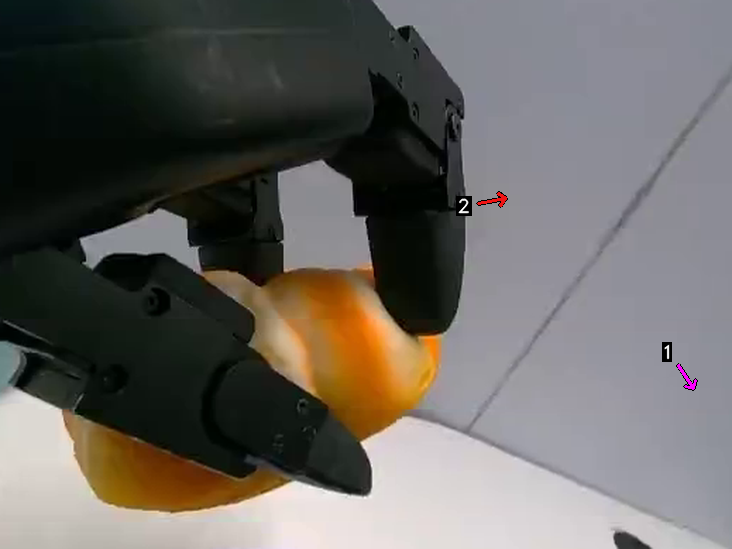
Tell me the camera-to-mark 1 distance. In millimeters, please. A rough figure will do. Approx. 441 millimeters.
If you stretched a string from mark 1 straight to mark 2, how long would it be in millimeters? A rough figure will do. Approx. 229 millimeters.
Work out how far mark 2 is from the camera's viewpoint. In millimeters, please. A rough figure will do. Approx. 390 millimeters.
